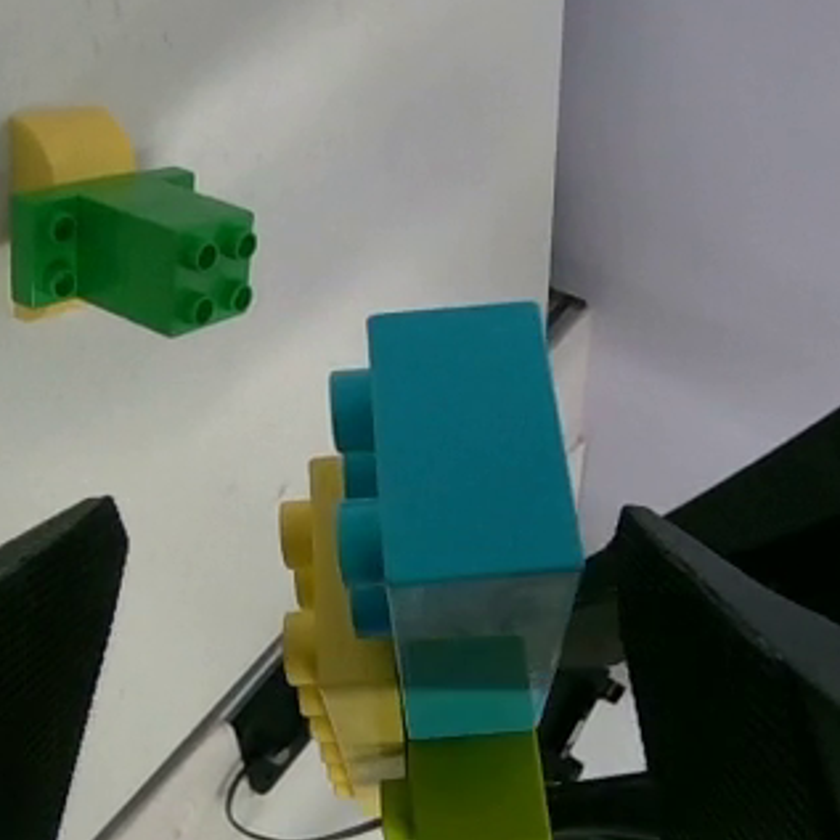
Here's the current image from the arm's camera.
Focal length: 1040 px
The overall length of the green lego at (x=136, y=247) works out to 6.6cm.
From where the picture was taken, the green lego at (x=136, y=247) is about 28.2cm away.
